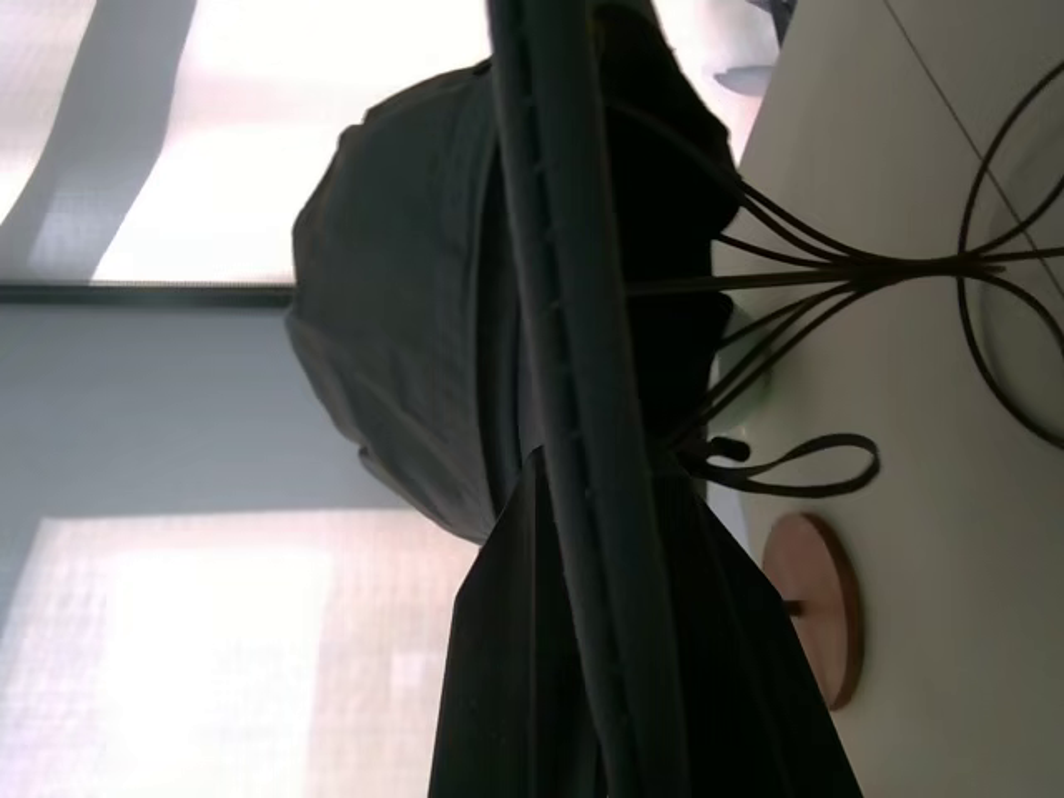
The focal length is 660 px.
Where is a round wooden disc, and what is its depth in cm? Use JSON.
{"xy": [823, 605], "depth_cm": 45.3}
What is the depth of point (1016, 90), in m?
0.30
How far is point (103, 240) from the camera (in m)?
0.93
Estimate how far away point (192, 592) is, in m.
0.75
